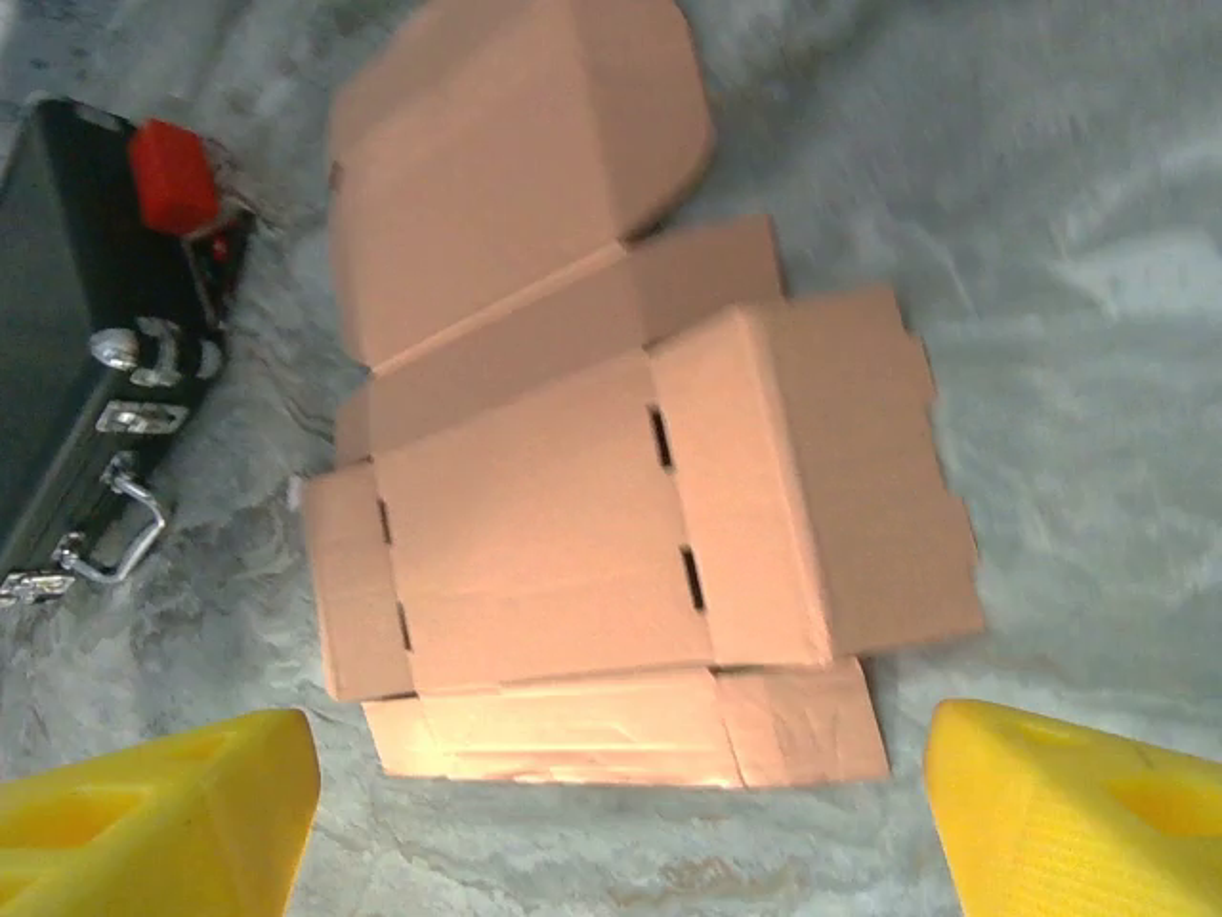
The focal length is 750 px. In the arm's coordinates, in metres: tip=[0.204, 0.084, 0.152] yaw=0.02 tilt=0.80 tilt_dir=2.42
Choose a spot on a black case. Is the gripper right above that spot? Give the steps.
Black case: pixel (77, 383)
Going straight down, the gripper lands at: (914, 614)
Gap right in the image ≈ -0.407 m
Gap up in the image ≈ 0.101 m
Image right, in the arm's axes = (cos(yaw), sin(yaw)) = (cos(0.02), sin(0.02)) = (1.000, 0.020)
Image up, in the arm's axes = (-sin(yaw), cos(yaw)) = (-0.020, 1.000)
Move = gap right * image right + gap up * image up = -0.407 * (1.000, 0.020) + 0.101 * (-0.020, 1.000) = (-0.409, 0.093) m
Goal = tip + move = (0.204, 0.084) + (-0.409, 0.093) = (-0.205, 0.177) m
Distance to move = sqrt((-0.409)^2 + 0.093^2) = 0.419 m
Lined up (within 0.02 m)? 0.419 >= 0.02, so no
